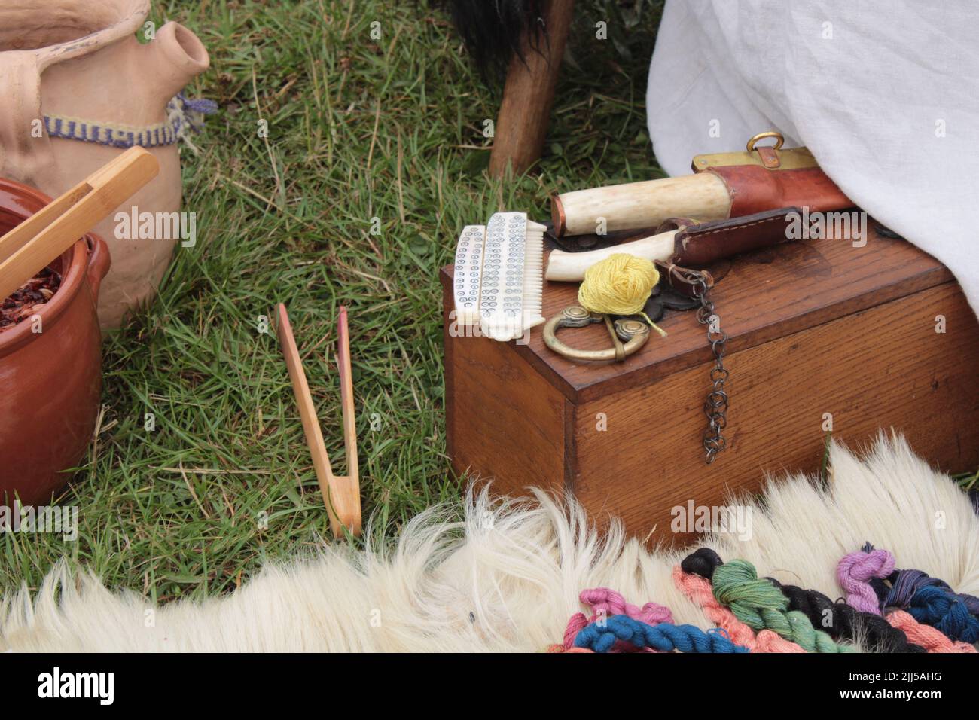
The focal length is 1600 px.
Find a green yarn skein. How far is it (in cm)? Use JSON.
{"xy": [767, 608], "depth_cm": 99.2}
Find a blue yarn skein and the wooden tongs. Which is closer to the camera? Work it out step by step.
Blue yarn skein: at (651, 637), depth ≈ 96.6 cm
Wooden tongs: at (329, 483), depth ≈ 113.1 cm
Depths: 96.6 < 113.1
Closer to the camera: blue yarn skein
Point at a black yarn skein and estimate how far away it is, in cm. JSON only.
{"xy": [816, 610], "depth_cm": 99.8}
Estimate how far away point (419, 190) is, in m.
1.434
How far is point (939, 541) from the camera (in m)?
1.055
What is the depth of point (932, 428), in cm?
117.3
